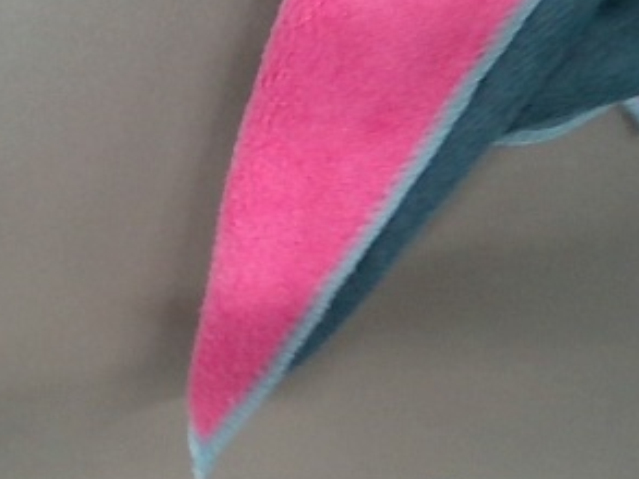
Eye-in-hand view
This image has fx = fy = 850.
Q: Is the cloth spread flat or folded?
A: The cloth is folded over.
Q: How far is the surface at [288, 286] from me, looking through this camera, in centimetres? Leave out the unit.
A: 24.2
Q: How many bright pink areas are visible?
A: Just one.
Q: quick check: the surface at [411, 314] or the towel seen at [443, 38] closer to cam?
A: towel seen at [443, 38]
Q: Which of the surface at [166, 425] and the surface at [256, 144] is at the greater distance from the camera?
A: surface at [166, 425]
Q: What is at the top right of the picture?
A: It is part of a dark teal cloth with light blue edging.
